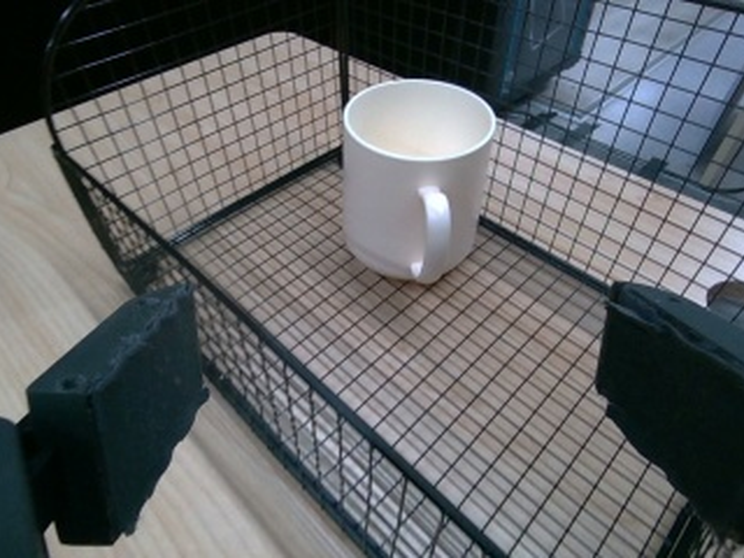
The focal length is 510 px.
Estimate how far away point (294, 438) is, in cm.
24.6
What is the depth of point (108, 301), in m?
0.32
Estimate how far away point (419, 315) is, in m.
0.29
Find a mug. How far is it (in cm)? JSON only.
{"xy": [415, 175], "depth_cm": 24.5}
